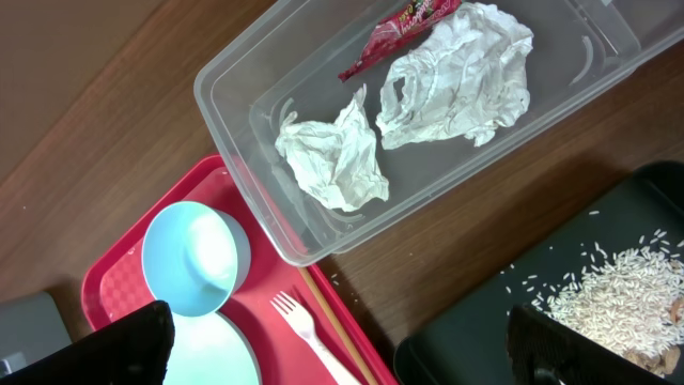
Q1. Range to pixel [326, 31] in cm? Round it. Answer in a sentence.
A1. The depth is 33 cm.

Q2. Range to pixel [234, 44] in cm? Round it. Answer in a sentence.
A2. The depth is 28 cm.

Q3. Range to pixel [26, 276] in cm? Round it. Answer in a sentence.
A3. The depth is 49 cm.

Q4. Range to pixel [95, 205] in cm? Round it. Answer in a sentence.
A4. The depth is 46 cm.

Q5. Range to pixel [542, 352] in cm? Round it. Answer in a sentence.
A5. The depth is 8 cm.

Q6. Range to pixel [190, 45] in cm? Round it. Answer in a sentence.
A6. The depth is 42 cm.

